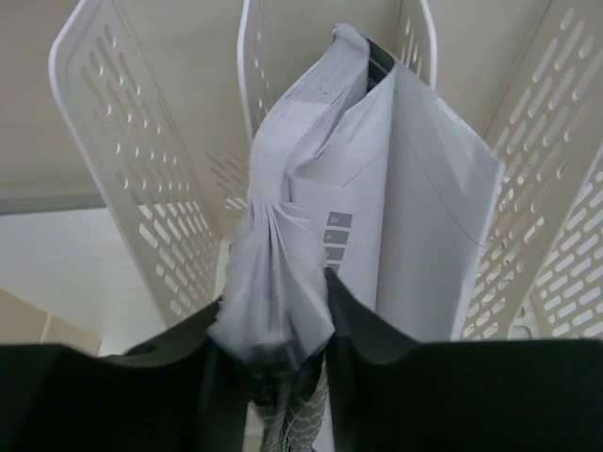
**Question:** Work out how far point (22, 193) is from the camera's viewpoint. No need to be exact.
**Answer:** Roughly 18 inches.

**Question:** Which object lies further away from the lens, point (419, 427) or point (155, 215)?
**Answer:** Point (155, 215) is further.

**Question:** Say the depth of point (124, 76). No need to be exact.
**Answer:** The depth is 8 inches.

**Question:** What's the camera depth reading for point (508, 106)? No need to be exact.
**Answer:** I'd estimate 10 inches.

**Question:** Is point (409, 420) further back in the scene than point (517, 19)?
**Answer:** No.

